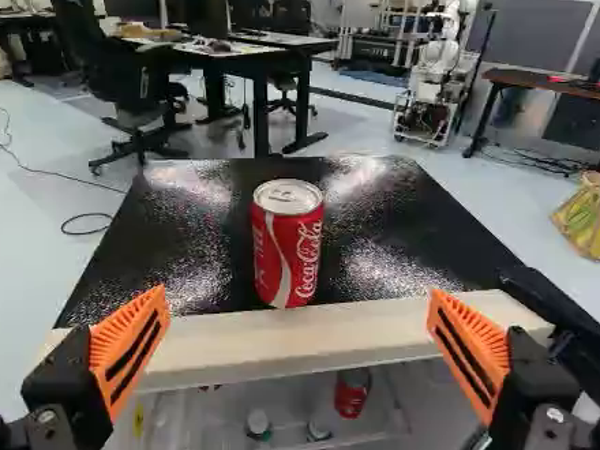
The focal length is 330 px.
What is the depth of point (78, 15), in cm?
156.3
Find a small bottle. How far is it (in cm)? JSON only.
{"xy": [258, 427], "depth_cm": 60.5}
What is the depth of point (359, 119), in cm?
359.9
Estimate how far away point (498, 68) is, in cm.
279.7
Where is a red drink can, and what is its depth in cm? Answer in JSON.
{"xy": [288, 242], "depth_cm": 25.3}
